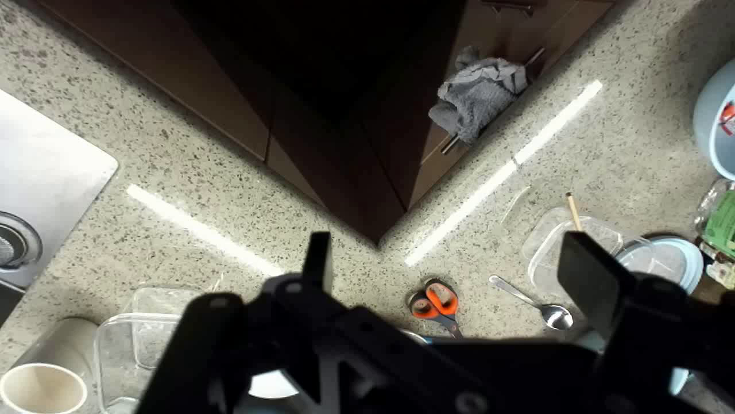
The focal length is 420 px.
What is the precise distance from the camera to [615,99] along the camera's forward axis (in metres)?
0.56

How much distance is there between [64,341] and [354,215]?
43.8 centimetres

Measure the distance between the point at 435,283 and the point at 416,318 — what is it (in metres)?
0.08

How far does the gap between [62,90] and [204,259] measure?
252 millimetres

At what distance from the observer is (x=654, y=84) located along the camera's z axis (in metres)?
0.56

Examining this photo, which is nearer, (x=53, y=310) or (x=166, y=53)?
(x=53, y=310)

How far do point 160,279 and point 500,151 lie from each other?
492mm

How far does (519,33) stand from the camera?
2.393 ft

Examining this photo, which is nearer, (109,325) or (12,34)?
(12,34)

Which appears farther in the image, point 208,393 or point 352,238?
point 352,238

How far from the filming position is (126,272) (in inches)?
22.02

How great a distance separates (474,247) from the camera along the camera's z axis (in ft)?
2.08

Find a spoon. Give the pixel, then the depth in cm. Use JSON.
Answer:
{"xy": [528, 299], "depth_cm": 69.8}

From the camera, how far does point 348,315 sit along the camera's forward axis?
9.7 centimetres

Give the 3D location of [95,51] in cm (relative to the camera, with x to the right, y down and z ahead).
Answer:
(-29.5, -16.8, 45.1)

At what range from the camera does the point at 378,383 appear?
0.08 meters

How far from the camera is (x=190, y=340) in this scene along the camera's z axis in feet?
0.31

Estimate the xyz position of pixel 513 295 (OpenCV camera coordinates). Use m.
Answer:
(0.235, 0.143, 0.692)
